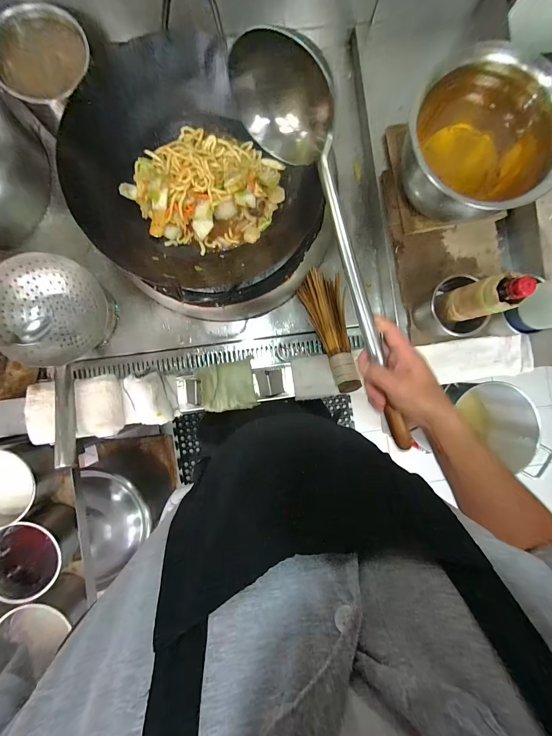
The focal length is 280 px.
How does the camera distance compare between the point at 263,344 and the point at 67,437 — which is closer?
the point at 67,437

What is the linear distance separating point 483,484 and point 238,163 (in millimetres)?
653

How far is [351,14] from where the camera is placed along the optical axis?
2.133 feet

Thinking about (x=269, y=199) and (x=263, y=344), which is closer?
(x=269, y=199)

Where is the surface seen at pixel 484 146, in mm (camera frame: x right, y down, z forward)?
(424, -449, 576)

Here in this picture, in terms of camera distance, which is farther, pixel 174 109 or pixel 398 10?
pixel 398 10

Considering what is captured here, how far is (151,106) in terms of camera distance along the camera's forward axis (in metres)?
0.523

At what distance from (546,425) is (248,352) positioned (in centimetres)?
161.6

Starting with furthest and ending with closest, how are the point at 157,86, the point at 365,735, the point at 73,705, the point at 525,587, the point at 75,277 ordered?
the point at 75,277
the point at 157,86
the point at 525,587
the point at 73,705
the point at 365,735

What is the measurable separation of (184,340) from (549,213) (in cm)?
88.3

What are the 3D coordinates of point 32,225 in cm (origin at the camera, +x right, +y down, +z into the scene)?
(-57.9, -33.8, 67.3)

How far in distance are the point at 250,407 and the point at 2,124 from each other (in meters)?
0.765

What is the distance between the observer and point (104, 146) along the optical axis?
0.507 metres

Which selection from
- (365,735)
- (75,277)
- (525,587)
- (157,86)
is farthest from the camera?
(75,277)

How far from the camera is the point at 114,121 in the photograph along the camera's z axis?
50.4 cm

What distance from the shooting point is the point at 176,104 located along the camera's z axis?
0.536 meters

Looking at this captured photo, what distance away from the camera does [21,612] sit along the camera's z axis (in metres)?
0.608

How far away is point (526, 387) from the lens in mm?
1443

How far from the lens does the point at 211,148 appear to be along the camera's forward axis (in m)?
0.557

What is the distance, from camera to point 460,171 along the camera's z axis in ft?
1.960

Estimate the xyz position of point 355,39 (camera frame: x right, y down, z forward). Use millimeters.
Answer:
(187, -772, 666)

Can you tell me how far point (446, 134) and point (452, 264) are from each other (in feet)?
0.864

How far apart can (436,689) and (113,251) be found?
2.076ft
